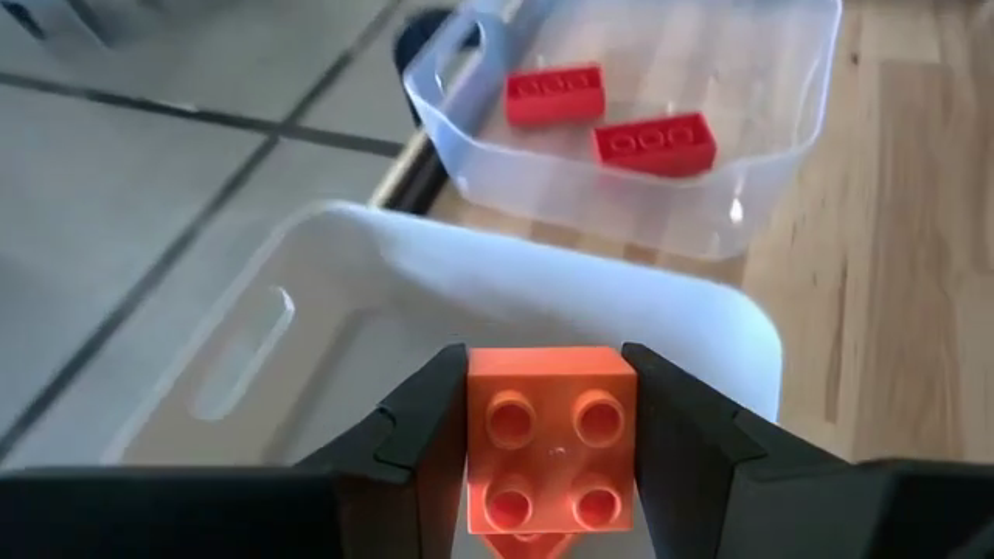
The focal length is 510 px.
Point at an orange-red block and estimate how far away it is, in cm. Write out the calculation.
Position in the image: (547, 457)
Endpoints: (468, 440), (634, 440)
Size in the image = 634 − 468 = 166 px
Physical size ≈ 3.0 cm
Depth = focal length × physical size / size in the image = 510 × 3.0 / 166 = 9.2 cm
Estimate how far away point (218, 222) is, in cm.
169.6
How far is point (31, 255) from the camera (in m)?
1.780
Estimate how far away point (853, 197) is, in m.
0.272
